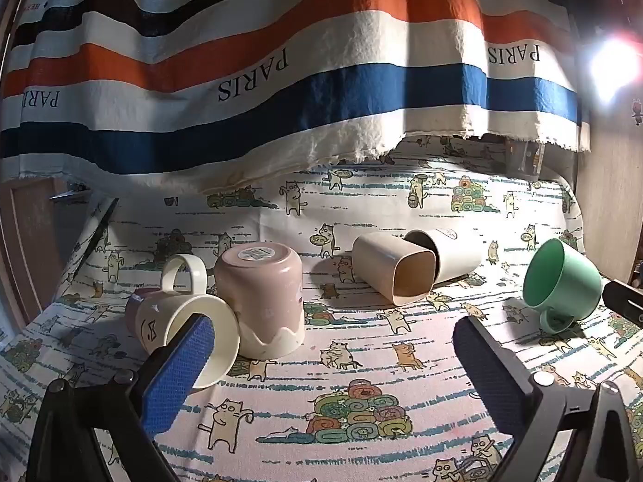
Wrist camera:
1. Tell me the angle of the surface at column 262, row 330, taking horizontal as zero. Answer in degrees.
89
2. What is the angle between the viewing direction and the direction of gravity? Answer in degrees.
72
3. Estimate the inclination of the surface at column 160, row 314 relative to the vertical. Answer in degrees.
56
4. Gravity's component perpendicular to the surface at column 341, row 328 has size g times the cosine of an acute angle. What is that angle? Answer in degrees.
0
